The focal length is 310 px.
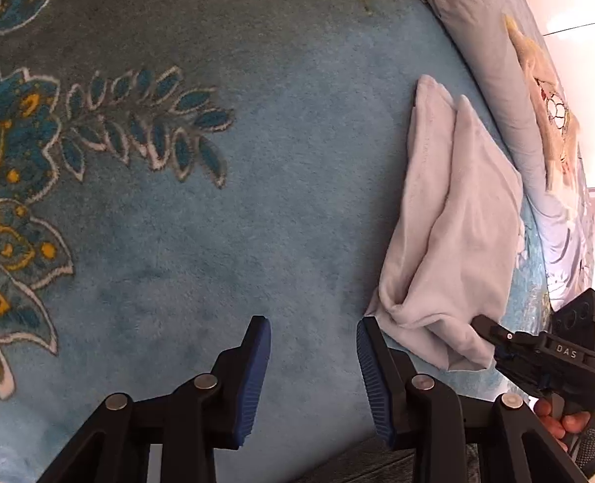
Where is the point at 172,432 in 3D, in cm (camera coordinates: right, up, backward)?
(-3.0, -4.6, -5.8)

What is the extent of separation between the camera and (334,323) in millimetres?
195

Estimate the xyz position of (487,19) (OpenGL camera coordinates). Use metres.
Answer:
(0.231, 0.273, -0.242)

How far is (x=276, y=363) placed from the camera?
0.173m

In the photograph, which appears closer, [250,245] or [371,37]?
[250,245]

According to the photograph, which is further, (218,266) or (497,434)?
(218,266)

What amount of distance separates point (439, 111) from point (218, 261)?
0.241m

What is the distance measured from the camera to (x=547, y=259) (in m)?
0.489

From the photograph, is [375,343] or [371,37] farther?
[371,37]

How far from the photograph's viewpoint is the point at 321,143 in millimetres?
199

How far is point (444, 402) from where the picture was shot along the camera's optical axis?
0.215 feet

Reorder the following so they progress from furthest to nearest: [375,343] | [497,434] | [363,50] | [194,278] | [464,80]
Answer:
[464,80] > [363,50] > [194,278] > [375,343] > [497,434]

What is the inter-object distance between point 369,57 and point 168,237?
0.226 m

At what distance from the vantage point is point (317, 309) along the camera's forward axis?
189mm

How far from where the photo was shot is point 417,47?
0.275 metres

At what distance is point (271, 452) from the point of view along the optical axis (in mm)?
170

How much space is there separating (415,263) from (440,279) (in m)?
0.025

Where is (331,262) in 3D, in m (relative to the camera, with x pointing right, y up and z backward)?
(0.022, -0.014, -0.197)

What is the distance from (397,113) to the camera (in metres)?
0.246

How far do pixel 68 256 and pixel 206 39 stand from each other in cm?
14.9

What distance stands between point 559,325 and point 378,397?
2.693ft

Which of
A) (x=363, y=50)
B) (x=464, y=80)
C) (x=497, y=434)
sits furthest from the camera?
(x=464, y=80)

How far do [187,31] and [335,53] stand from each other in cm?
12.0
